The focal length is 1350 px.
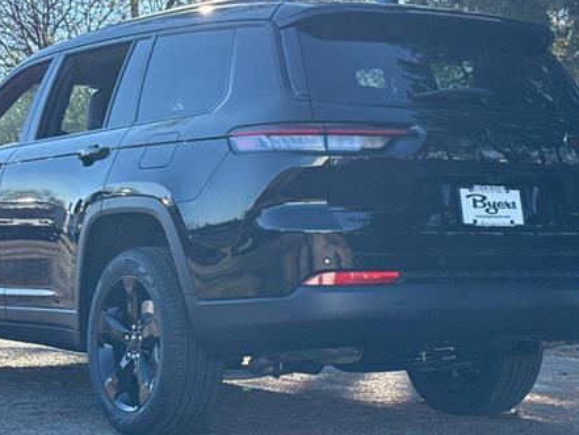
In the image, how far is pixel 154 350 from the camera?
220 inches

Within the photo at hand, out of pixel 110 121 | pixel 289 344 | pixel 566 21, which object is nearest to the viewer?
pixel 289 344

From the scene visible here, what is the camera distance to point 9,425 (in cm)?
599

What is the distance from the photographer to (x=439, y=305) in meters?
5.16

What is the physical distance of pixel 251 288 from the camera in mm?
5109

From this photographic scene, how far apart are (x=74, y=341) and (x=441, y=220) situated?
1.93 m

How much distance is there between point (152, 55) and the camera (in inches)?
242

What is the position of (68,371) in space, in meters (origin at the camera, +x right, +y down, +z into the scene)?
(-1.35, 0.94, 8.27)

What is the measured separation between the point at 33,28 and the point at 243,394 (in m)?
20.2

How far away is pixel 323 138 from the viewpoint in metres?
5.06

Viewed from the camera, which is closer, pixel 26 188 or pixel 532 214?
pixel 532 214

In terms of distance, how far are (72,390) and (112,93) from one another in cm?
179

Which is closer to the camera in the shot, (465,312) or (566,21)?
(465,312)

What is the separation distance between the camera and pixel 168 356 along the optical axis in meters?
5.36

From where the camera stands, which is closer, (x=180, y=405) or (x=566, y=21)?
(x=180, y=405)

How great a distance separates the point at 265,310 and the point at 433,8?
1.62 meters

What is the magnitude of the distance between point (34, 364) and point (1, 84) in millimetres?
2049

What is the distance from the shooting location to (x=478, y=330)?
5291 millimetres

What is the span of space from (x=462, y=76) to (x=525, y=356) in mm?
1457

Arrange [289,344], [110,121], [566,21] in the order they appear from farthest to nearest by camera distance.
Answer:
[566,21], [110,121], [289,344]

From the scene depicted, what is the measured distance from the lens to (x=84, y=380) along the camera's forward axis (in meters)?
7.77

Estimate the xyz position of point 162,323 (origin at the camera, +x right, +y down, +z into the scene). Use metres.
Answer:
(-0.51, 0.43, 5.41)

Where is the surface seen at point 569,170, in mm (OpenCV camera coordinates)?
(1145, -194, 5588)
